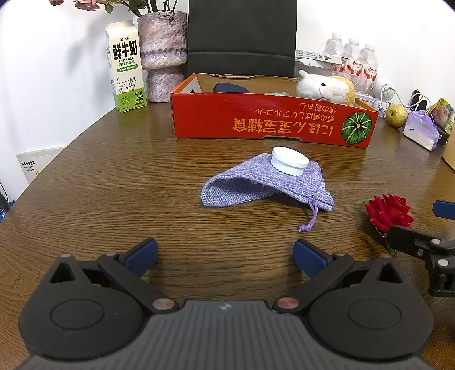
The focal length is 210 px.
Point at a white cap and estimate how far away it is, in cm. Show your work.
Position in the image: (288, 161)
Opposite edges: (272, 155), (306, 167)
Size in the image = sqrt((306 - 272)^2 + (167 - 155)^2) = 36 px
Real size: about 3.8 cm
Distance = focal length * real size / size in the image = 210 * 3.8 / 36 = 22.2 cm
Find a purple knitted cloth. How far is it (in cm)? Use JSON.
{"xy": [255, 179], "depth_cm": 17.5}
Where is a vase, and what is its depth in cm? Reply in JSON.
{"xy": [161, 30], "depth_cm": 36.7}
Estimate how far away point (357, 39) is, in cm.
42.0
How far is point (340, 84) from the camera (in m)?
0.268
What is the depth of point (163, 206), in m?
0.195
